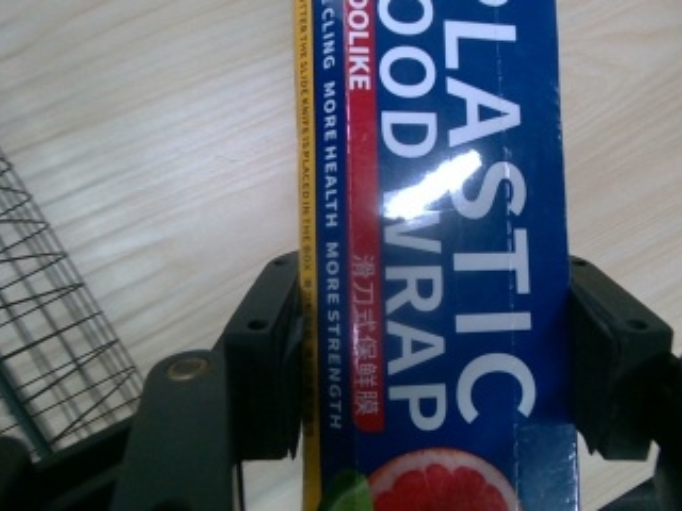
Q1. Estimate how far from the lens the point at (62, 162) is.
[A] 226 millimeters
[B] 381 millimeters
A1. [A]

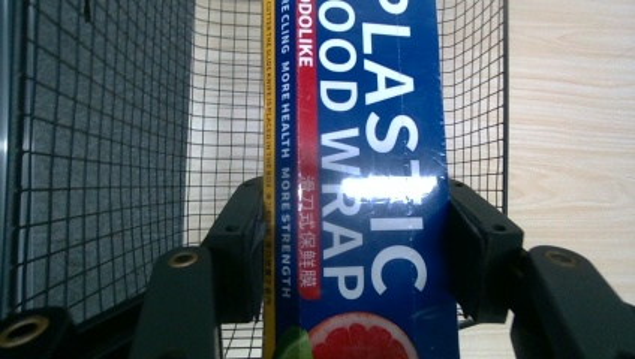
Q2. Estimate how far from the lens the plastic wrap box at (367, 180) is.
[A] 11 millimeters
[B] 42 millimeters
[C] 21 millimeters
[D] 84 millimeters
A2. [D]

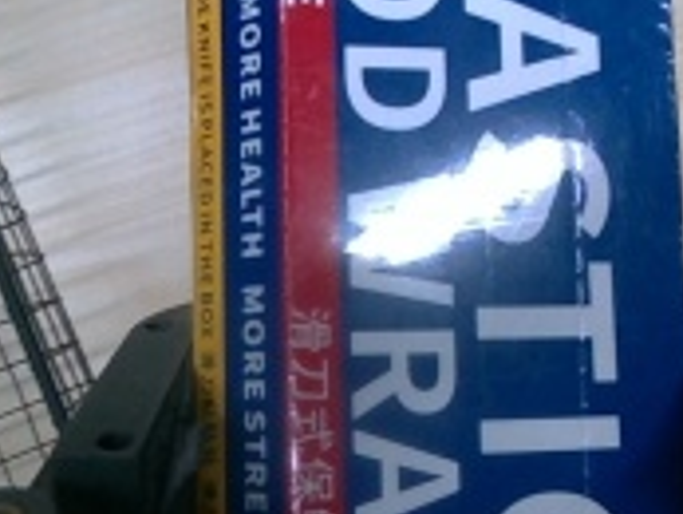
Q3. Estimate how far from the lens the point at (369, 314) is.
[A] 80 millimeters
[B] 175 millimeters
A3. [A]

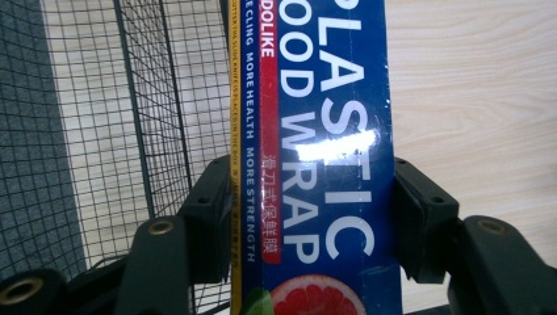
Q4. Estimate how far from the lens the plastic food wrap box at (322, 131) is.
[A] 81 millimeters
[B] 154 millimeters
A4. [A]

